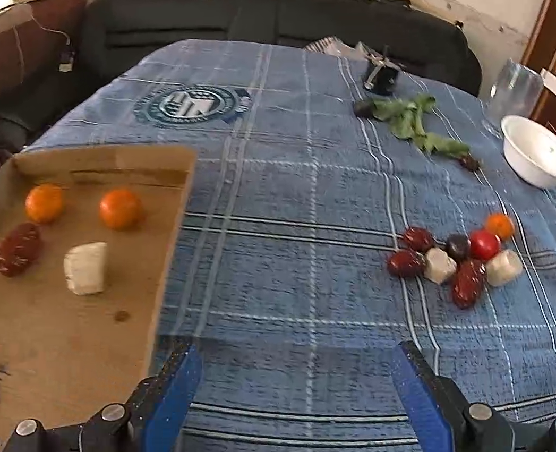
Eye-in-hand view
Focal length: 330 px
### Can you tell how far the cardboard tray at pixel x=33, y=354 is from the camera?
Somewhere near 0.151 metres.

### Is the black sofa at pixel x=278, y=28 at less than 2 metres from the camera?
yes

### Report the depth value at the cloth-covered table at pixel x=309, y=273.
0.234 metres from the camera.

### Let me know whether the spot at x=237, y=255 is farther from the camera than 0.4 metres.
no

### Camera distance of the spot at x=424, y=387?
It's roughly 0.077 metres from the lens.

### The spot at x=415, y=22 is how far from the camera?
Roughly 1.080 metres.

### How far back from the lens is the spot at x=460, y=290?
The camera is 0.217 metres from the spot at x=460, y=290.

